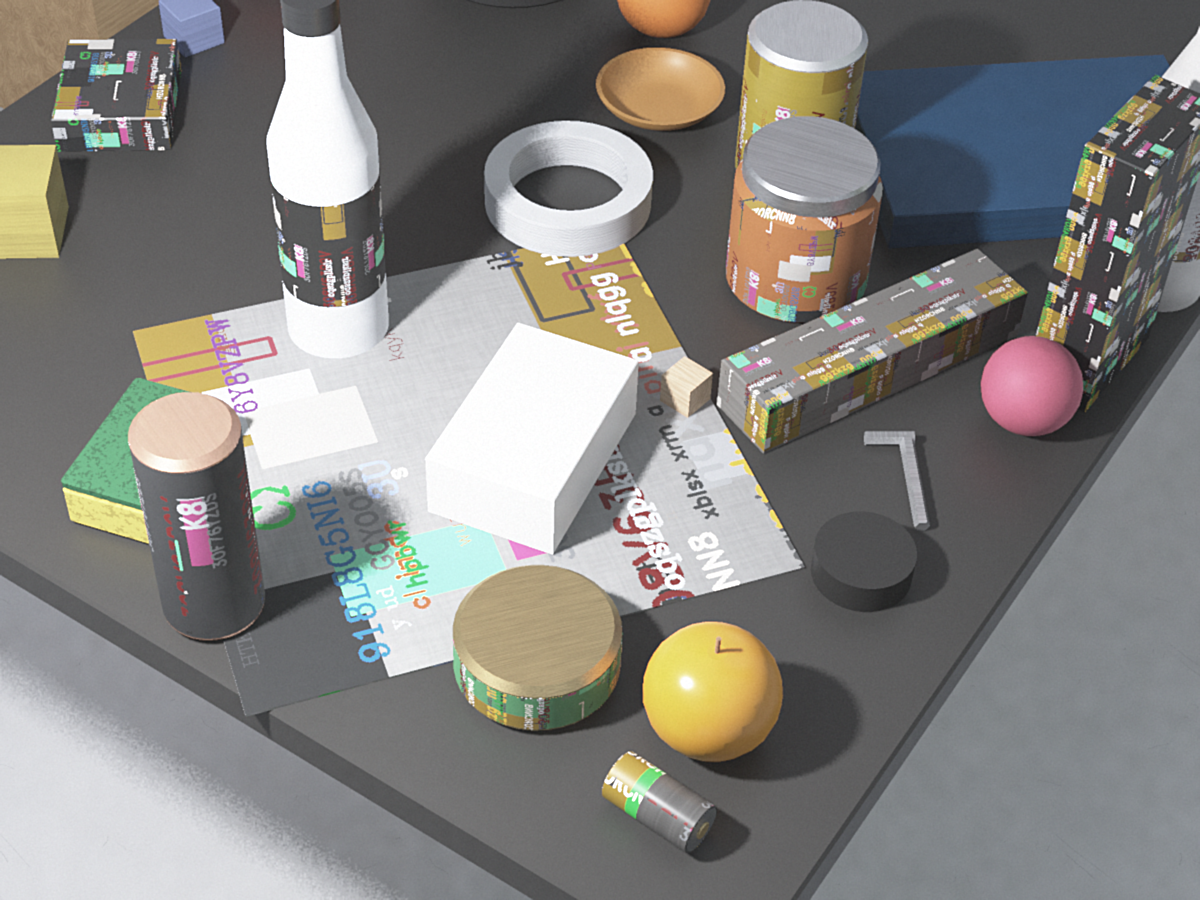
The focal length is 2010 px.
A grasp on the can located at (537,647) requires a jaw opening of about 83 mm.
From where the picture was taken, the box located at (988,143) is about 1299 mm away.
